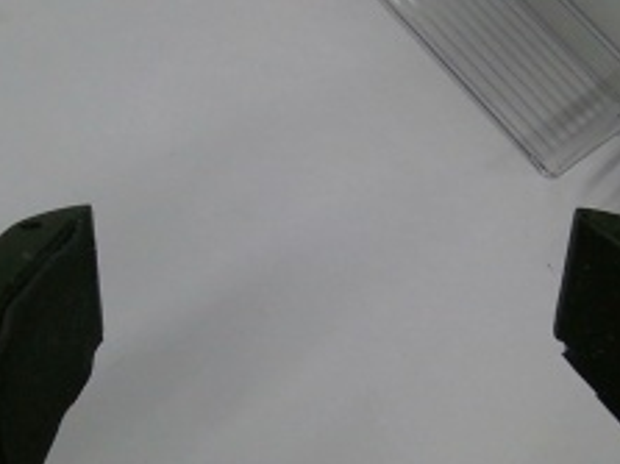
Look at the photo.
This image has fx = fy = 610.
camera-to-spot at <62, 84> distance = 0.25 m
the spot at <246, 40> range from camera = 0.30 m
the spot at <537, 284> depth estimate = 0.29 m
point-to-point distance the spot at <62, 84>–the spot at <198, 18> = 0.08 m
